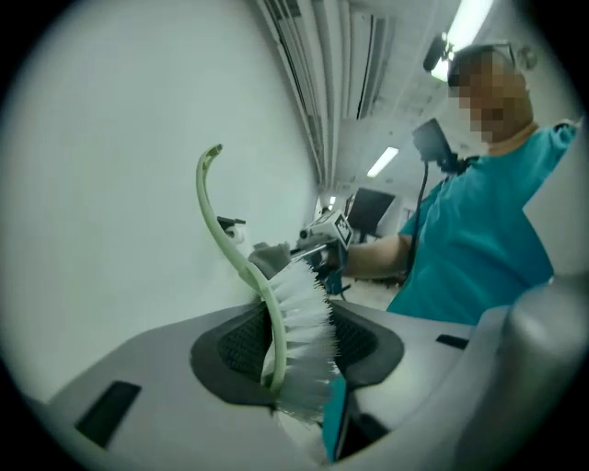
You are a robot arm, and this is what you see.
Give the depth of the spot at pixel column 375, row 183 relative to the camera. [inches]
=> 141.5in
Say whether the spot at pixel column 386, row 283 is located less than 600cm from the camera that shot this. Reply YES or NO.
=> YES
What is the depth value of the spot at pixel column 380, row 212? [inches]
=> 165.7in
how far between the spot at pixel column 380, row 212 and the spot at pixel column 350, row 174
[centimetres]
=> 173.9cm
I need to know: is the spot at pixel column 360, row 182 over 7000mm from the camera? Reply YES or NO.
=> NO
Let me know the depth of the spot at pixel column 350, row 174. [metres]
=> 3.618m
